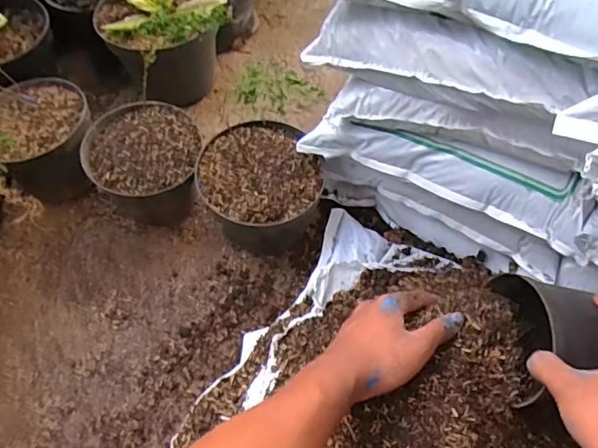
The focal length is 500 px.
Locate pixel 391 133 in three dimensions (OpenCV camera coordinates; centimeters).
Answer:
(10.1, -9.7, 55.8)

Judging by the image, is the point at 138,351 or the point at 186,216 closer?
the point at 138,351

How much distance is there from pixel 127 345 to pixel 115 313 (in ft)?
0.153

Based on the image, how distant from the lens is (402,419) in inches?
16.25

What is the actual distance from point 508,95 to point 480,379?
245 millimetres

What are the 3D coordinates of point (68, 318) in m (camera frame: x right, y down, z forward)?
(-0.292, 0.121, 0.632)

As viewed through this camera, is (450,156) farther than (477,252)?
No

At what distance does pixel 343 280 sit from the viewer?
1.927 ft

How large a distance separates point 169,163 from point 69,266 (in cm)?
19.6

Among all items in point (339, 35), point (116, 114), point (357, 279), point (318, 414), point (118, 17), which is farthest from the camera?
point (118, 17)

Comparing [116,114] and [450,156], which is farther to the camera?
[116,114]

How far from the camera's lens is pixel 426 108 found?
0.508m

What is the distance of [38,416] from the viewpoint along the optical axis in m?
0.563

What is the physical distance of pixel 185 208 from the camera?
712mm

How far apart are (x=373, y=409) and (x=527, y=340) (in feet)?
0.579

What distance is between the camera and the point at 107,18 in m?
0.753

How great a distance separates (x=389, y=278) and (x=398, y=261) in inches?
1.90

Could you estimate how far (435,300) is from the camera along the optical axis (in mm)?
478

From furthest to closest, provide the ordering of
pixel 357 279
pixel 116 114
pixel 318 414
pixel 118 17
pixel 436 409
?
pixel 118 17
pixel 116 114
pixel 357 279
pixel 436 409
pixel 318 414

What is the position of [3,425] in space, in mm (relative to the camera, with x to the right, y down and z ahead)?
(-334, 228, 553)

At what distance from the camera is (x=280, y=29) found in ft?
3.045

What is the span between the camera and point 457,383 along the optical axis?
417 mm

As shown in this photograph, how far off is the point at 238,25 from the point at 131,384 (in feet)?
1.958
